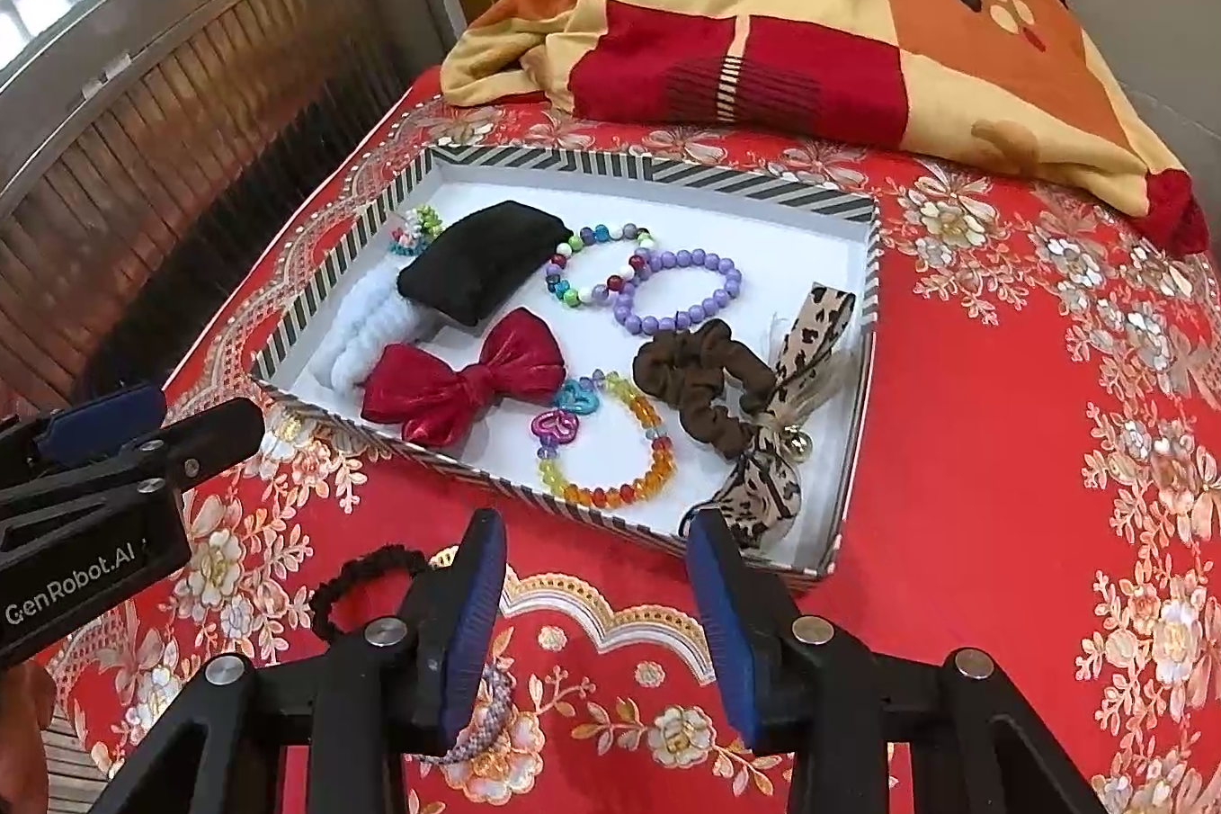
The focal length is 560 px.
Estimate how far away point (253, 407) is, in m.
0.15
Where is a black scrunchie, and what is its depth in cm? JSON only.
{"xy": [385, 560], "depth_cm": 24.7}
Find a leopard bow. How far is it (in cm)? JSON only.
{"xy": [760, 495], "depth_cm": 20.0}
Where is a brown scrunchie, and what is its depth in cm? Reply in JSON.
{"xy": [680, 369], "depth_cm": 26.5}
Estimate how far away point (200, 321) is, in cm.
48.2
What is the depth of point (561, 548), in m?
0.25
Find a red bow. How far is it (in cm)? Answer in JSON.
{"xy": [414, 389], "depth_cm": 27.9}
